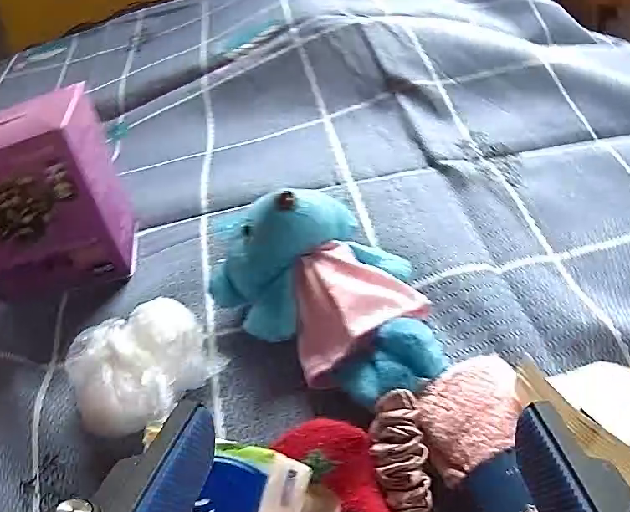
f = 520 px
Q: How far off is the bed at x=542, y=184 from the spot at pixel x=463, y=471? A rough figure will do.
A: ~23 cm
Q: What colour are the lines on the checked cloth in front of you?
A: White
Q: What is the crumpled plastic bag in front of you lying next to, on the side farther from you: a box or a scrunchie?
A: A box
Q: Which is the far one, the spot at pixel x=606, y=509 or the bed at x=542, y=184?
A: The bed at x=542, y=184 is farther.
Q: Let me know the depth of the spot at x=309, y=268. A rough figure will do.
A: Roughly 25 cm.
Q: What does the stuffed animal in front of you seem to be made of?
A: It seems to be made of soft, plush fabric.
